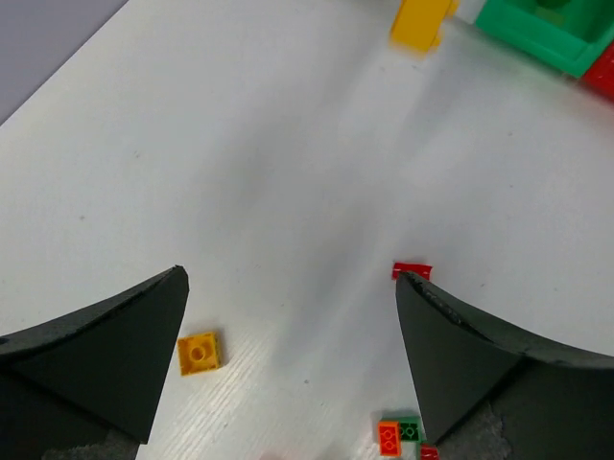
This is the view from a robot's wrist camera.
Is a right pan the correct fix for the yellow lego brick at pixel x=199, y=350 being off-centre? Return JSON. Answer: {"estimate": "no"}
Pulling a blind down over this picture from the top, which disappears first: the red lego brick at pixel x=389, y=433 or the yellow lego brick at pixel x=199, y=350? Return JSON. Answer: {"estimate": "the yellow lego brick"}
Would a gripper moving from the yellow lego brick at pixel x=199, y=350 to the red lego brick at pixel x=389, y=433 need to go leftward in the frame? Return JSON. Answer: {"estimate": "no"}
